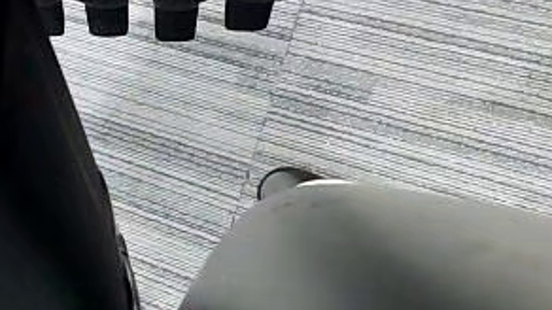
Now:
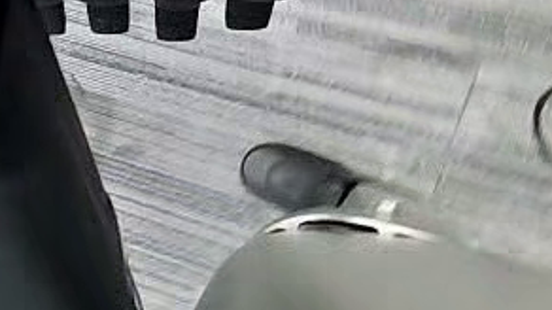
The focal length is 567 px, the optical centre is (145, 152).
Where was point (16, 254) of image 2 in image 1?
on the gripper
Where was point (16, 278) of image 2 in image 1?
on the gripper
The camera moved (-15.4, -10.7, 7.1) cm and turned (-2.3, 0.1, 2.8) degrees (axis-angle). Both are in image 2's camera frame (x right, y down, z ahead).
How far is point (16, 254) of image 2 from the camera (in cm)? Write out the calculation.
In image 1: it moves with the camera, so can't triangulate
Depth ≈ 6.2 cm
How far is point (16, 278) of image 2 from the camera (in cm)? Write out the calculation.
In image 1: it moves with the camera, so can't triangulate
Depth ≈ 6.4 cm
